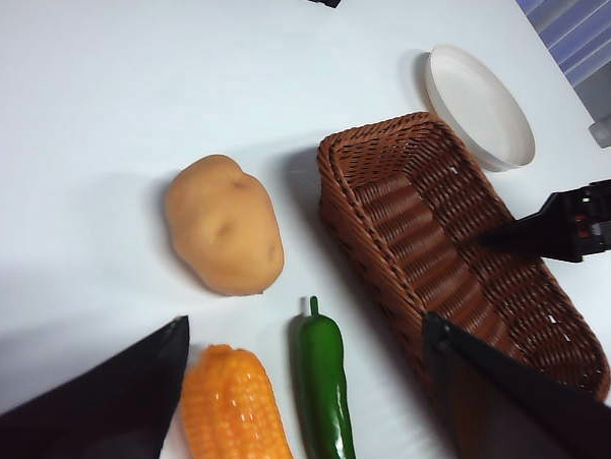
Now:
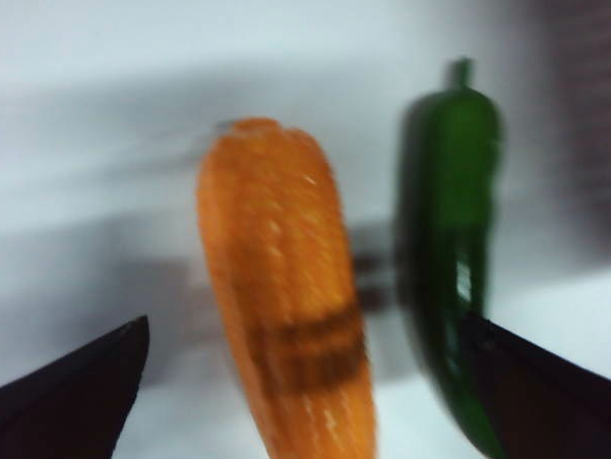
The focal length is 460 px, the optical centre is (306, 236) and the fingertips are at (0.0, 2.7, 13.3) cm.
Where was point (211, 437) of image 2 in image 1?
out of view
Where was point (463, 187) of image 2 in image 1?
[330, 369]
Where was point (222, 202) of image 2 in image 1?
[215, 399]
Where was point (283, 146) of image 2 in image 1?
[246, 361]
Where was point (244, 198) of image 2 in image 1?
[229, 395]
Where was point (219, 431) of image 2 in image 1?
out of view
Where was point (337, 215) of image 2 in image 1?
[273, 397]
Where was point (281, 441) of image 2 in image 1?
out of view
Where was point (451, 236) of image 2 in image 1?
[328, 397]
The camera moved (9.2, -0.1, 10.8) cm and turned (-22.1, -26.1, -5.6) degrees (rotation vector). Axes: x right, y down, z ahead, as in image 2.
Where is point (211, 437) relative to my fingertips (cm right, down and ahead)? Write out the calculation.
In image 1: out of view, so can't triangulate
Depth ≈ 18.4 cm
Right of the camera = (x − centre x) × depth / focal length = (211 − 306) × 18.4 / 460 = -3.8 cm
Down from the camera = (y − centre y) × depth / focal length = (437 − 236) × 18.4 / 460 = 8.0 cm
Offset = (right, down, depth) − fingertips = (-3.8, 8.0, 18.4) − (0.0, 2.7, 13.3) = (-3.8, 5.3, 5.1) cm
Would closing now pinch that exact spot? no
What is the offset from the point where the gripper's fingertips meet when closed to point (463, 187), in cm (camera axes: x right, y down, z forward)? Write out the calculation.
In image 1: (330, 369)
Lens distortion: small
Corrected for the turn = (330, 369) rotated by (22.1, 26.1, 5.6) degrees = (552, 203)
Parallax in x = 552 − 463 = 89 px
Pixels from centre = 552 − 306 = 246 px
Depth = (focal length × move right − pixels from centre × move ahead) / parallax = (460 × 9.2 − 246 × 10.8) / 89 = (4232 − 2656.8) / 89 = 1575.2 / 89 = 17.7 cm
Right of the camera = (x − centre x) × depth / focal length = (463 − 306) × 17.7 / 460 = 6.0 cm
Down from the camera = (y − centre y) × depth / focal length = (187 − 236) × 17.7 / 460 = -1.9 cm
Offset = (right, down, depth) − fingertips = (6.0, -1.9, 17.7) − (0.0, 2.7, 13.3) = (6.0, -4.6, 4.4) cm
Would closing now pinch that exact spot? no
